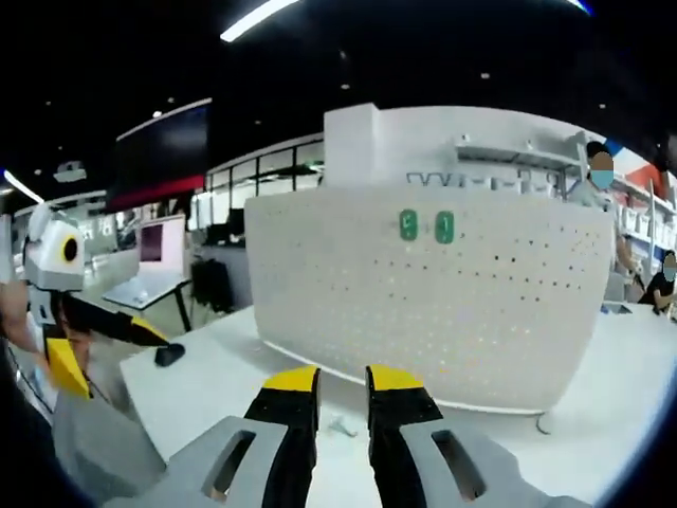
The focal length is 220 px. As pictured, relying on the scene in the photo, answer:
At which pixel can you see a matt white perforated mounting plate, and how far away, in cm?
[423, 307], 31.9 cm

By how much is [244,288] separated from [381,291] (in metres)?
2.324

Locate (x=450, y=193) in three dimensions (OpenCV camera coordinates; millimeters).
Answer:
(146, -93, 269)

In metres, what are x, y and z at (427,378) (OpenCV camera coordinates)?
(0.150, 0.204, 0.336)

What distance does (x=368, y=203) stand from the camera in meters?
0.331

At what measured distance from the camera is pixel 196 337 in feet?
1.745

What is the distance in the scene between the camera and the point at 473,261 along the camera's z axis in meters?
0.271

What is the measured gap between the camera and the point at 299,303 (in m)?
0.445

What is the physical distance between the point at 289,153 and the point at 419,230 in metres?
4.278

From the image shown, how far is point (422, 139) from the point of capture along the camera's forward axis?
2.395 m

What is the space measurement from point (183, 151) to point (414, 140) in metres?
2.667

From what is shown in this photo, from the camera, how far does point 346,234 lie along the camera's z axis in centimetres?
36.0

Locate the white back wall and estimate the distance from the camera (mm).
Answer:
[423,132], 2369 mm

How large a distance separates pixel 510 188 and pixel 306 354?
7.039 ft

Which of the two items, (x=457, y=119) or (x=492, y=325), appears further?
(x=457, y=119)

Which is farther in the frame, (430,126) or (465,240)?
(430,126)

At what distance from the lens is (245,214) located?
18.81 inches

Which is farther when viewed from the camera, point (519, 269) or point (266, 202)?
point (266, 202)

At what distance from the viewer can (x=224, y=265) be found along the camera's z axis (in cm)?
244.4
